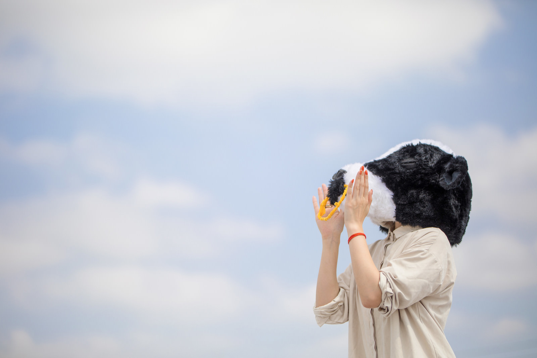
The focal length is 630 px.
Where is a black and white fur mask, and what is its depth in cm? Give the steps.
Pixel: (415, 187)
Endpoints: (335, 173), (471, 197)
Span in pixels = sqrt((471 - 335)^2 + (197 - 173)^2) = 138 px
True span: about 39.3 cm
Distance = focal length * true span / span in pixels = 630 * 39.3 / 138 = 179.4 cm
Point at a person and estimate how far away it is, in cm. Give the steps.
Pixel: (384, 282)
Endpoints: (324, 185), (426, 356)
Span in pixels = sqrt((426 - 324)^2 + (356 - 185)^2) = 199 px
True span: about 55.0 cm
Distance = focal length * true span / span in pixels = 630 * 55.0 / 199 = 174.1 cm
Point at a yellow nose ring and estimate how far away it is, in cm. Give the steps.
Pixel: (333, 211)
Endpoints: (317, 218), (347, 187)
Span in pixels = sqrt((347 - 317)^2 + (218 - 187)^2) = 43 px
True span: about 13.3 cm
Distance = focal length * true span / span in pixels = 630 * 13.3 / 43 = 194.9 cm
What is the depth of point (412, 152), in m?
1.827
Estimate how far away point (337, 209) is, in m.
1.930
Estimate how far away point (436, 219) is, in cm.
180.2
